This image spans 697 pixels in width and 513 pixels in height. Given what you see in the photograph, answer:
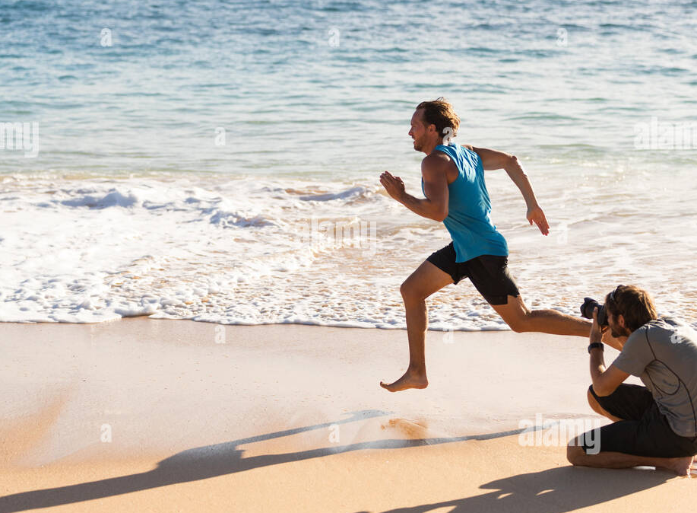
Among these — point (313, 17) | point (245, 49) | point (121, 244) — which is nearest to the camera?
point (121, 244)

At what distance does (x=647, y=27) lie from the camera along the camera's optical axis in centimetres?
2647

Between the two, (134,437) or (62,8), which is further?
(62,8)

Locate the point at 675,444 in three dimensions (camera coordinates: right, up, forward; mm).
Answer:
(1437, -824, 3809)

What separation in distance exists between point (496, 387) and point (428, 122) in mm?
1621

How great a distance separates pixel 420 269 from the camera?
4623mm

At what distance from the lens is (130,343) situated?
5.70 m

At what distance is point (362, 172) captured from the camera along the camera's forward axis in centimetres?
1174

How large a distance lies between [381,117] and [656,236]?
7.56 m

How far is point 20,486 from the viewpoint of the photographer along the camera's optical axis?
150 inches

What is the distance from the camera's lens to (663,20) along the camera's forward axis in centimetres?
2813

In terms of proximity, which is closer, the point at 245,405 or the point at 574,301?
the point at 245,405

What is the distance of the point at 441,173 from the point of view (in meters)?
4.27

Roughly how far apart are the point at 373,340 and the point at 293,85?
13028 millimetres

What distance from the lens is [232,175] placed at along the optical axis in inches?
459

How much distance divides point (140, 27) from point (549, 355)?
23.9 metres

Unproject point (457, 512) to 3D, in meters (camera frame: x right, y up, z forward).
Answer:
(0.45, -1.06, 3.58)

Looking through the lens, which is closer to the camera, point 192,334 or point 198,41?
point 192,334

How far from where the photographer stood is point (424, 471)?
3.96 metres

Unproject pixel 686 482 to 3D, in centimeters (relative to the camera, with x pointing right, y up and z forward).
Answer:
(148, -99, 378)

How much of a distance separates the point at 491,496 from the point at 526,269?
3.93 metres

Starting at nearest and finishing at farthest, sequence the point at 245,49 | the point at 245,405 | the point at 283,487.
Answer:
the point at 283,487, the point at 245,405, the point at 245,49

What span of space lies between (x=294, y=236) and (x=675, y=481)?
17.8 feet
